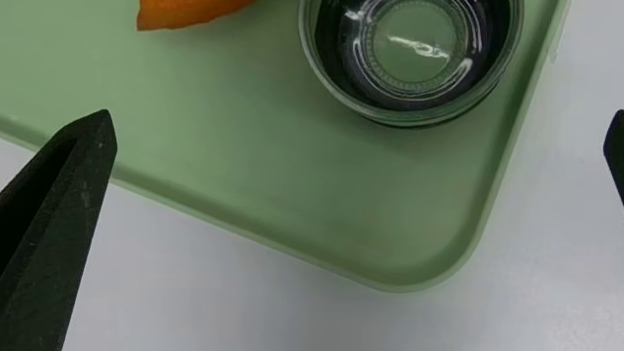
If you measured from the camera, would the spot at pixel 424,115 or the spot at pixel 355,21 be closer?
The spot at pixel 424,115

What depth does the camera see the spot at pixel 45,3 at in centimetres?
About 30.4 cm

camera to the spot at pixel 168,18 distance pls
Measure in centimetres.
About 26.0 cm

